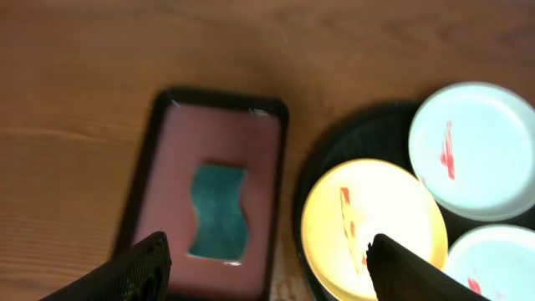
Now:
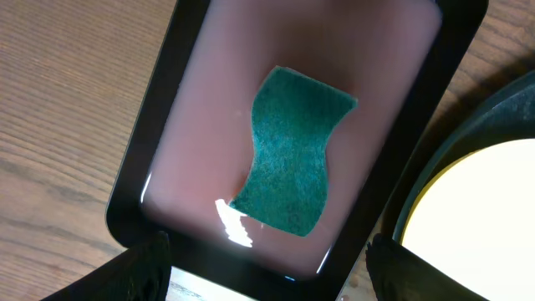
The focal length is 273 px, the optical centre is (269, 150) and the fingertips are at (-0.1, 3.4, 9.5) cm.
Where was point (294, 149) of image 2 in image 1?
[219, 206]
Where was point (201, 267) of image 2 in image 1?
out of view
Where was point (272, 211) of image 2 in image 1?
[214, 249]
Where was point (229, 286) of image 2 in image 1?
out of view
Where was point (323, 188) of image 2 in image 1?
[242, 225]
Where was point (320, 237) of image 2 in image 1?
[255, 258]
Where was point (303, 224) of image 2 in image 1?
[235, 251]
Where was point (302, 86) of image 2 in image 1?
[214, 170]
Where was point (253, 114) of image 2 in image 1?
[192, 195]
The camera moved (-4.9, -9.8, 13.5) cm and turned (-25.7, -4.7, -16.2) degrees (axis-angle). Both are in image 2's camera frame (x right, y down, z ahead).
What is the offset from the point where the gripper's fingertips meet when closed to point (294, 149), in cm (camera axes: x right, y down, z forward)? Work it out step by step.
Same point in image 1: (219, 206)
Lens distortion: small
With the camera's turn undone = (219, 206) rotated by (25.7, 4.7, 16.2) degrees = (245, 70)
Parallax in y = 70 − 149 = -79 px
Pixels from centre = 70 − 150 = -80 px
Depth = (focal length × move down − pixels from centre × move ahead) ÷ parallax = (273 × (-9.8) − (-80) × 13.5) ÷ (-79) = (-2675.4 − (-1080)) ÷ (-79) = -1595.4 ÷ (-79) = 20.2 cm
Right of the camera = (x − centre x) × depth ÷ focal length = (294 − 269) × 20.2 ÷ 273 = 1.8 cm
Down from the camera = (y − centre y) × depth ÷ focal length = (149 − 150) × 20.2 ÷ 273 = -0.1 cm
Offset = (right, down, depth) − fingertips = (1.8, -0.1, 20.2) − (-0.1, 3.4, 9.5) = (1.9, -3.5, 10.7) cm
Would the fingertips close on that exact spot? no
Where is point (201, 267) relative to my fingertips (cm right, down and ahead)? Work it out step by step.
Same point in image 1: out of view, so can't triangulate
Depth ≈ 22.3 cm
Right of the camera = (x − centre x) × depth ÷ focal length = (201 − 269) × 22.3 ÷ 273 = -5.6 cm
Down from the camera = (y − centre y) × depth ÷ focal length = (267 − 150) × 22.3 ÷ 273 = 9.6 cm
Offset = (right, down, depth) − fingertips = (-5.6, 9.6, 22.3) − (-0.1, 3.4, 9.5) = (-5.5, 6.2, 12.8) cm
Would the fingertips close on that exact spot? no
